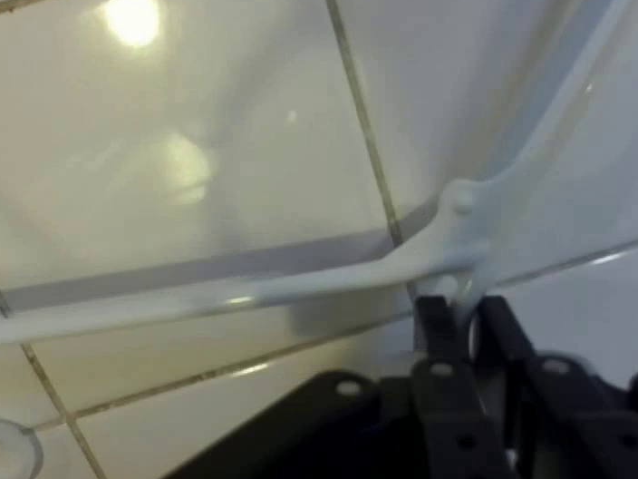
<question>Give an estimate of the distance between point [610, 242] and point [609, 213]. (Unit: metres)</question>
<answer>Just about 0.009 metres.</answer>
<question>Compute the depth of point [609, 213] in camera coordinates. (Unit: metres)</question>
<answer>About 0.186 metres.</answer>
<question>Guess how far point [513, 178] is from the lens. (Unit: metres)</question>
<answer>I'd say 0.180 metres.</answer>
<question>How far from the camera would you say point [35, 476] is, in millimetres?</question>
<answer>I'd say 209 millimetres.</answer>
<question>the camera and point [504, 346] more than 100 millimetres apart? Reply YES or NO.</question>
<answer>YES</answer>
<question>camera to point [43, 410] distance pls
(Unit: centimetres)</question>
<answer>Maybe 20.1 centimetres.</answer>
